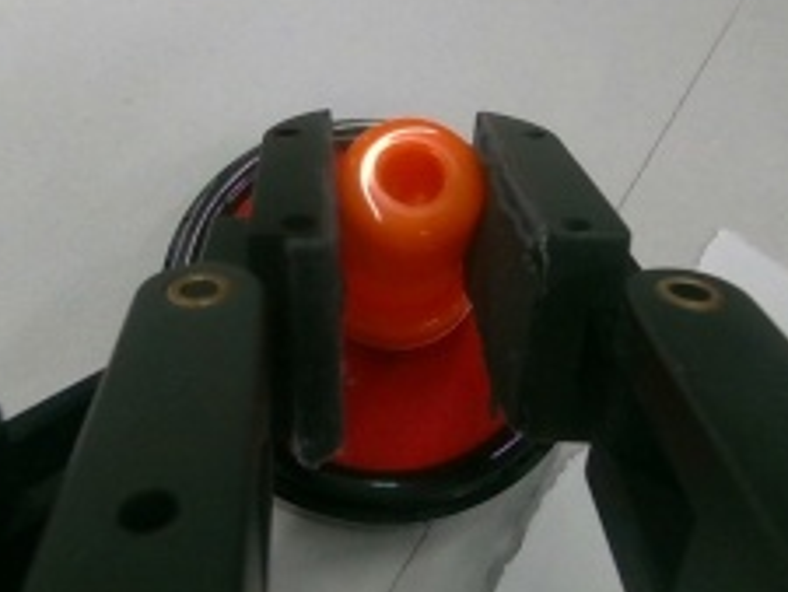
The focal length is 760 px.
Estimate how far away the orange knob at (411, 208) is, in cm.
10.5
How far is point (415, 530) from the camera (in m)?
0.116
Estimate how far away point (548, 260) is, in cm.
7.9
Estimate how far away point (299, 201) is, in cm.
8.6
